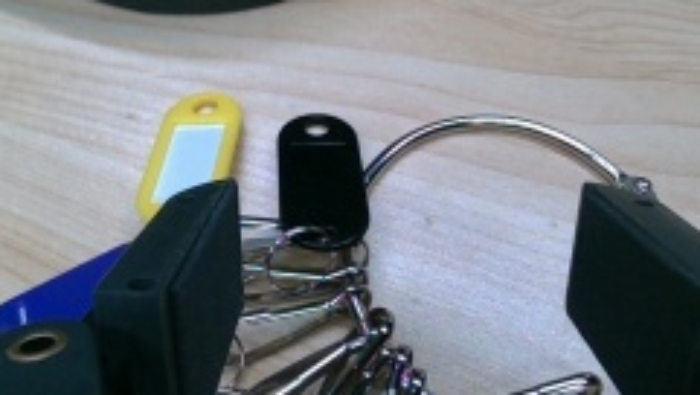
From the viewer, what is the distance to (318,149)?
164 mm

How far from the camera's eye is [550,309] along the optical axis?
6.05 inches

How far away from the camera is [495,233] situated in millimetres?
163

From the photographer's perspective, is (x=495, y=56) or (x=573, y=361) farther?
(x=495, y=56)

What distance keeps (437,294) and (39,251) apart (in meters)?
0.099

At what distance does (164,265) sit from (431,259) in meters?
0.095

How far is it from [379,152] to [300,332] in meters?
0.054

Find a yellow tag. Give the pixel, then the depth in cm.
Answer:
(193,155), 16.1 cm

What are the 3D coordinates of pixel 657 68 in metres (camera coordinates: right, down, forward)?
(0.093, -0.039, 0.189)

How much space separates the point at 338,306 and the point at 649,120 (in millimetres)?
105

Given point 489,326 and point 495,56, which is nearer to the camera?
point 489,326

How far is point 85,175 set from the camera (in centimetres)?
16.7

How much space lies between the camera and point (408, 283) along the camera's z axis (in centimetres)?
15.6

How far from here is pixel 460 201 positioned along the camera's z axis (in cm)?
16.6

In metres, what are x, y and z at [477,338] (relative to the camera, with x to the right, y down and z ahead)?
(0.030, 0.034, 0.150)

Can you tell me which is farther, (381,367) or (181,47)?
(181,47)

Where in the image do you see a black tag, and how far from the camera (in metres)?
[323,175], 0.158 metres

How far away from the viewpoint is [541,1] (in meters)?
0.200

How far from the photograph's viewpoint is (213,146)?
0.532ft

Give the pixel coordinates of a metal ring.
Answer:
(495, 123)
